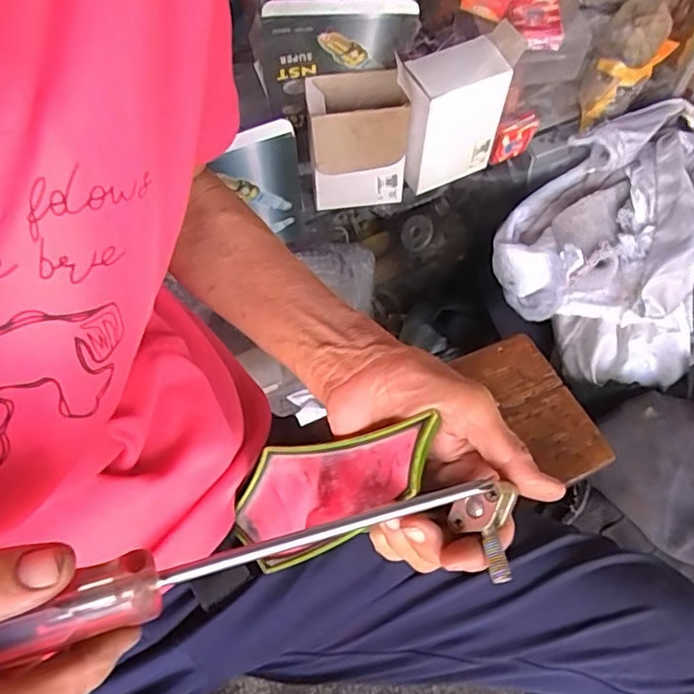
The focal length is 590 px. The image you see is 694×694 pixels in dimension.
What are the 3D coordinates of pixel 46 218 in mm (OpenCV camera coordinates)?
(-115, -49, 226)

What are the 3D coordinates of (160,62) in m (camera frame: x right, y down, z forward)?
(-0.073, -0.112, 0.233)

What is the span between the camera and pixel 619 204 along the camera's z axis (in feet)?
2.273

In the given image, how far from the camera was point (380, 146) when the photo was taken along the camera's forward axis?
0.562 meters

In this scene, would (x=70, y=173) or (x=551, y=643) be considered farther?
(x=551, y=643)

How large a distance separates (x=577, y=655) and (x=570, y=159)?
58.1 centimetres

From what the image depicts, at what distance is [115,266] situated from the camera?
0.246 metres

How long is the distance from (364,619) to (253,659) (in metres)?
0.072

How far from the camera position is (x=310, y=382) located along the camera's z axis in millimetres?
345

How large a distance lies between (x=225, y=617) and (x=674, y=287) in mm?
571

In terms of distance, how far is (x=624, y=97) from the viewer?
0.682 meters

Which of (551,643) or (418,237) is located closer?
(551,643)

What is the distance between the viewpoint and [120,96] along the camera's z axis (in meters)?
0.220

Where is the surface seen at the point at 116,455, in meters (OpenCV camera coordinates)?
(-0.120, 0.057, 0.308)

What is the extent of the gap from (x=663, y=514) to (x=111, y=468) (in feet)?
2.071

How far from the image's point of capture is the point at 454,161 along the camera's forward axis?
62.1cm

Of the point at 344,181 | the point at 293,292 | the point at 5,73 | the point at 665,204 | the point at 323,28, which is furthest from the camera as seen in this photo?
the point at 665,204

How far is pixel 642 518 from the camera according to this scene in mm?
661

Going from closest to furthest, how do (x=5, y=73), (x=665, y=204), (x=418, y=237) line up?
(x=5, y=73) → (x=665, y=204) → (x=418, y=237)

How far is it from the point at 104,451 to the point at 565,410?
0.396m

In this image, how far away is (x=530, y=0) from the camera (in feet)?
1.903

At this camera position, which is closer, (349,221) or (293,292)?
(293,292)

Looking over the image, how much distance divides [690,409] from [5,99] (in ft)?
2.268
